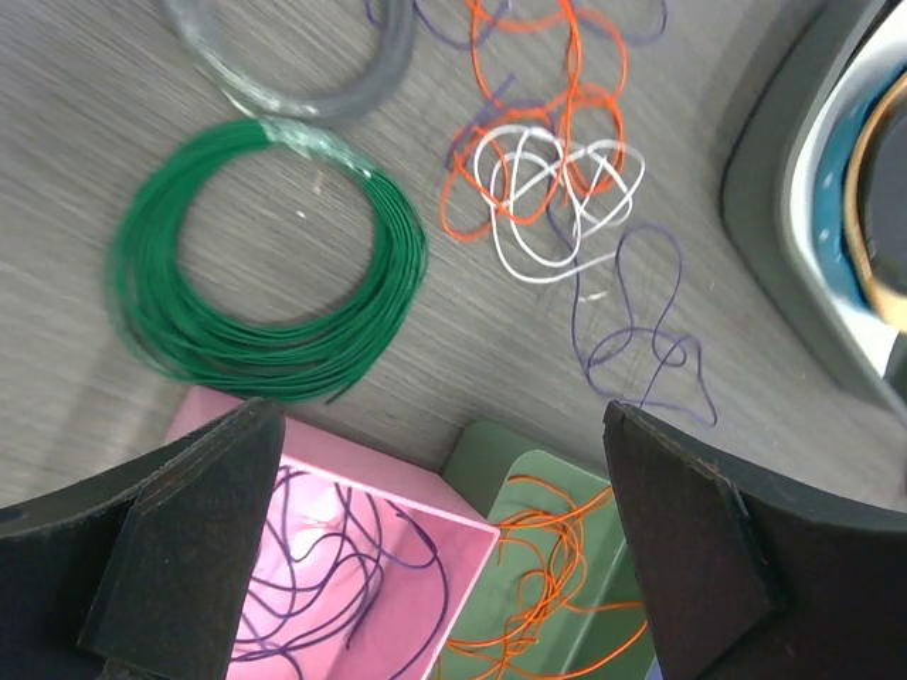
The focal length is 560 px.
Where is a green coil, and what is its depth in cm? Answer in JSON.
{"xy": [187, 339], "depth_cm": 25.0}
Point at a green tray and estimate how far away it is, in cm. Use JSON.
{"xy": [489, 454], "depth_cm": 30.1}
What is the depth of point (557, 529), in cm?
38.2
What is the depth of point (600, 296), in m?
0.364
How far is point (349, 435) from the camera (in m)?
0.303
